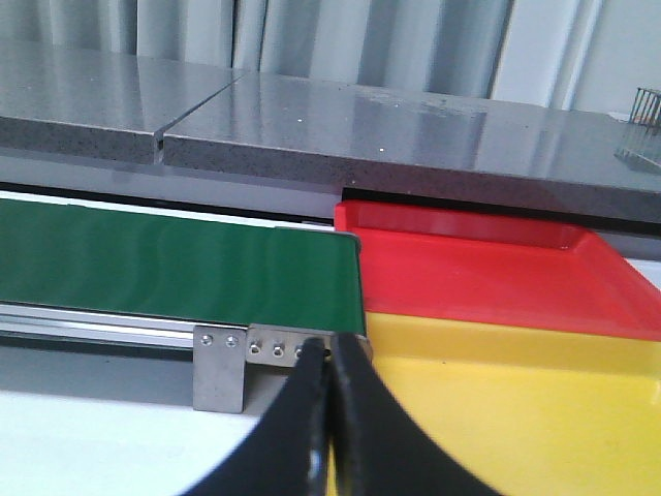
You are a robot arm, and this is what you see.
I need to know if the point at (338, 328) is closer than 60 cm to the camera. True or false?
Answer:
true
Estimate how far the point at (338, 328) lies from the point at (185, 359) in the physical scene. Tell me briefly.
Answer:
Approximately 13.5 cm.
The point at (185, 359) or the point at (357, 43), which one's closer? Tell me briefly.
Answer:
That would be the point at (185, 359).
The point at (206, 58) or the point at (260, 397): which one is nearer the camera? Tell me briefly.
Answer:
The point at (260, 397) is closer.
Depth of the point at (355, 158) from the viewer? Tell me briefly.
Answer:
Roughly 59.5 cm.
